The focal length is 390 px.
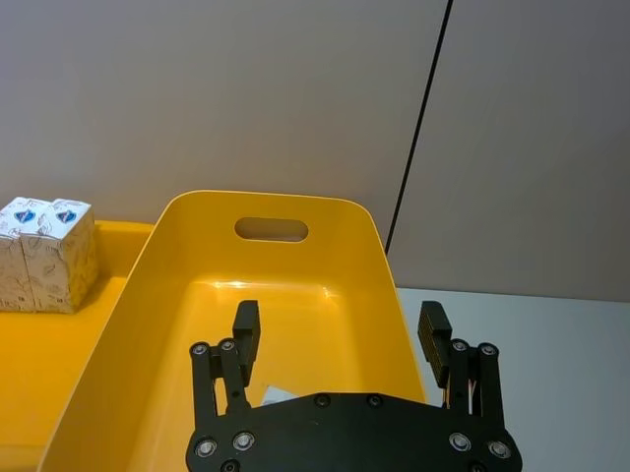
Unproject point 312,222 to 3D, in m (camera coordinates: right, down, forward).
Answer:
(-0.005, -0.014, 0.423)

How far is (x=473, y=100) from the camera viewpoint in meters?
0.35

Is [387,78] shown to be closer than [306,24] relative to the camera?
No

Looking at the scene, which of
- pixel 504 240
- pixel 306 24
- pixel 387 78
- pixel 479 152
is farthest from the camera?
pixel 504 240

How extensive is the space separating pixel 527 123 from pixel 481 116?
0.05 metres

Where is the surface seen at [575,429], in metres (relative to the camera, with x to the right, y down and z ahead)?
(0.241, 0.181, 0.358)

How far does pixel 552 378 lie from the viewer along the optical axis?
40.0 cm

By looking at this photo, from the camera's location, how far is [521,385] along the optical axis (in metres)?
0.39

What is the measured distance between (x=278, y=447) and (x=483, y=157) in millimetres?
360

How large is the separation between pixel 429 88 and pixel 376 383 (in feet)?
0.86

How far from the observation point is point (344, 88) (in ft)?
1.14

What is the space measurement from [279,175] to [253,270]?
123 mm

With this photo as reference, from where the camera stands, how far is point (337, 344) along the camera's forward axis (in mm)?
404

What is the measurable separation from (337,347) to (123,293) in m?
0.22

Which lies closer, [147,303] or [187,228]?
[147,303]

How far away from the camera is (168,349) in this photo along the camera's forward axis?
1.190 feet

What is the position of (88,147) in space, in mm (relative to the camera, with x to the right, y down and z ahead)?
(-224, -86, 376)

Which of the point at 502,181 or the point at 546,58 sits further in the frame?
the point at 502,181

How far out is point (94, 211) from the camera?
16.44 inches

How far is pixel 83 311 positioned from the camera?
1.303ft

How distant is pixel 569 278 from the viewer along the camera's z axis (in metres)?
0.48

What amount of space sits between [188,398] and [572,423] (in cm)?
35.6

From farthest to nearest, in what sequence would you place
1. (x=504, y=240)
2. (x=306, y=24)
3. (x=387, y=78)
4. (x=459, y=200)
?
(x=504, y=240) > (x=459, y=200) > (x=387, y=78) > (x=306, y=24)
